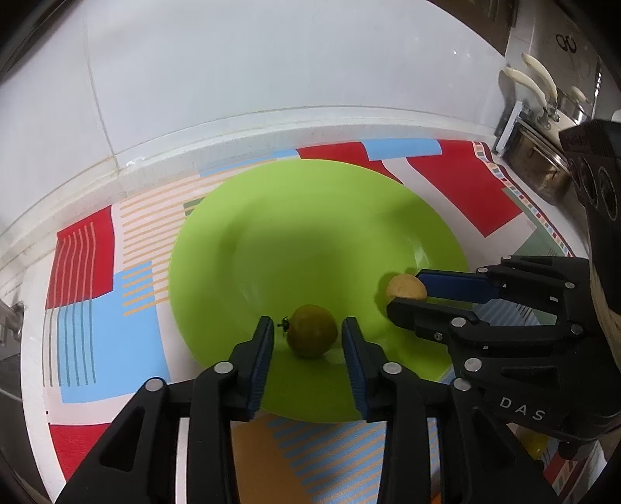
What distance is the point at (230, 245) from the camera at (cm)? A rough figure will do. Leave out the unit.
17
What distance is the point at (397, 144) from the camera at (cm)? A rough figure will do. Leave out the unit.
28
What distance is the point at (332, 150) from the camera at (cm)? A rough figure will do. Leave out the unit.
25
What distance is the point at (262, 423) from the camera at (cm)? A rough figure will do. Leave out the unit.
11
